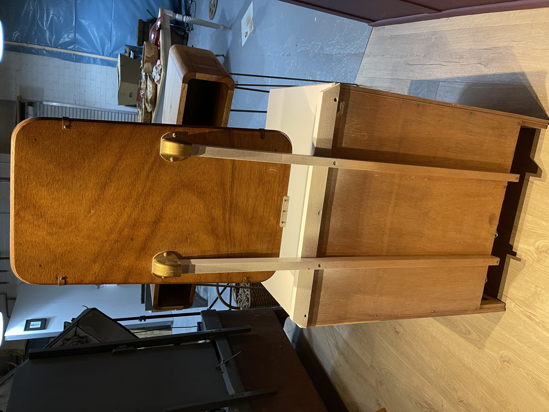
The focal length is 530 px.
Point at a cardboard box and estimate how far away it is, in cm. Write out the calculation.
Position in the image: (128, 80)
Opposite edges: (127, 56), (128, 105)
Size in pixels = √((128 − 127)² + (105 − 56)²) = 49 px
True size ≈ 39.0 cm
Depth = focal length × true size / size in pixels = 530 × 39.0 / 49 = 421.8 cm
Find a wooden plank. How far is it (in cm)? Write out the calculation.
Position in the image: (341, 164)
Opposite edges: (191, 153), (516, 179)
Size in pixels = √((516 − 191)² + (179 − 153)²) = 326 px
True size ≈ 99.4 cm
Depth = focal length × true size / size in pixels = 530 × 99.4 / 326 = 161.6 cm
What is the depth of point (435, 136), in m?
1.715
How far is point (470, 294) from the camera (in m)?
1.831
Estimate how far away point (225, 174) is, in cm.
157.2
